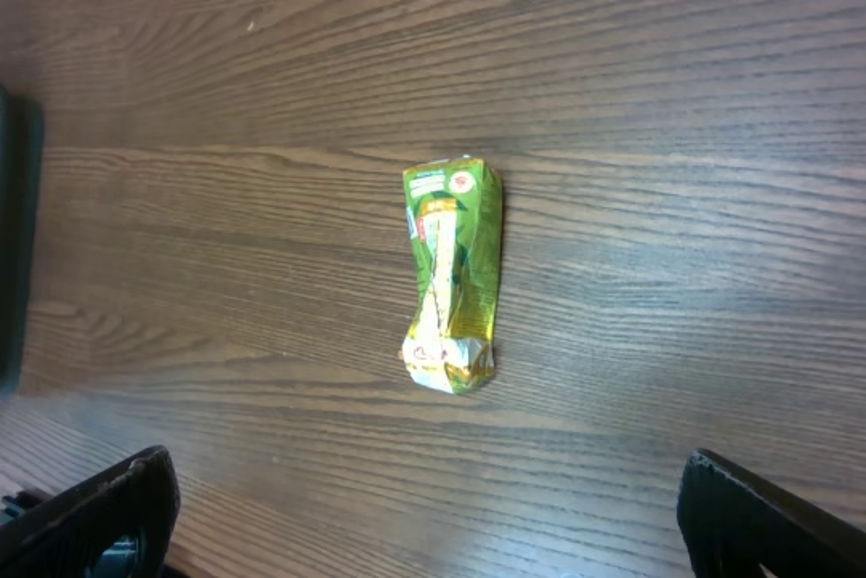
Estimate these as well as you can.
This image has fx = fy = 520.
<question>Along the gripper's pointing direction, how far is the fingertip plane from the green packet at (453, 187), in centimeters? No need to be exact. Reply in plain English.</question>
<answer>The axial distance from the jaws to the green packet at (453, 187) is 23 cm.</answer>
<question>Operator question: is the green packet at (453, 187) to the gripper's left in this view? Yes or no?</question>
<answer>No.</answer>
